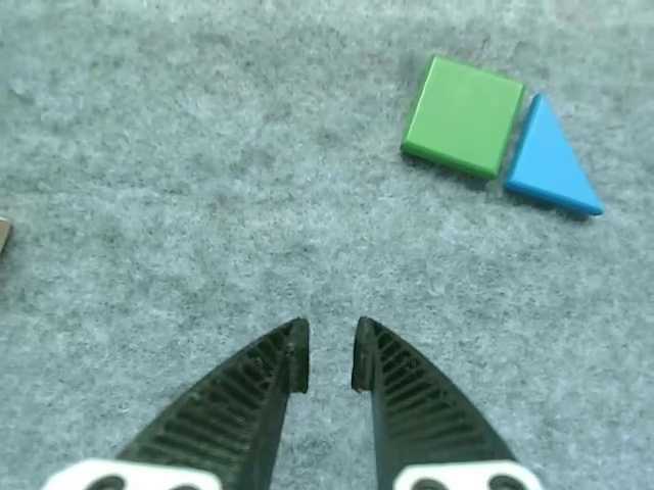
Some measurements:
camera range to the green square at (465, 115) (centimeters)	16.4
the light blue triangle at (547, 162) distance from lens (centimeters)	16.6
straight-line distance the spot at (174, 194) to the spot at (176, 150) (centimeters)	1.7
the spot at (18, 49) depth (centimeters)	17.7
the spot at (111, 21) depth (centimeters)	17.8
